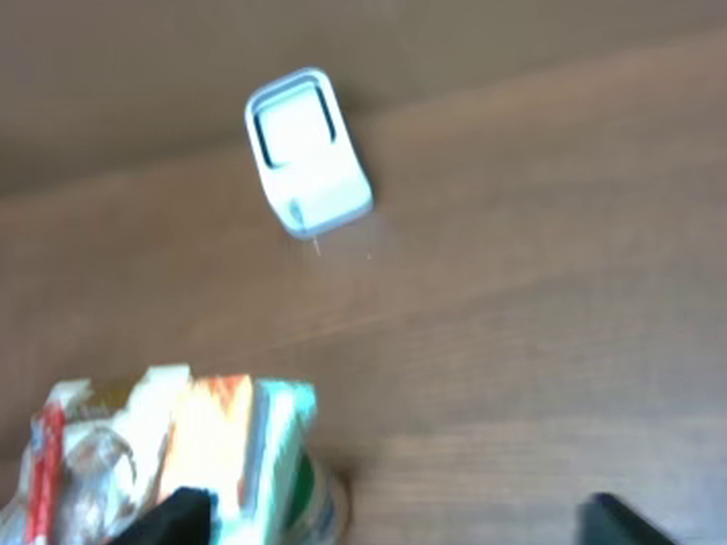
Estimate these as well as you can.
Operator: Checking: how far is the surface at (x=342, y=125) from the surface at (x=393, y=64)?
Robot: Roughly 12.1 centimetres.
Operator: Checking: how far is the surface at (x=239, y=262) from the surface at (x=352, y=384)?
Robot: Roughly 20.1 centimetres.
Operator: Checking: how far is the surface at (x=337, y=505) from the surface at (x=429, y=217)?
Robot: Roughly 26.5 centimetres.
Operator: Compute the depth of the surface at (x=352, y=384) in camera coordinates.
Robot: Roughly 51.9 centimetres.
Operator: Range to the surface at (x=337, y=505)?
Robot: Roughly 43.8 centimetres.
Operator: In this image, which is closer: the surface at (x=47, y=82) or the surface at (x=342, y=125)?
Robot: The surface at (x=342, y=125).
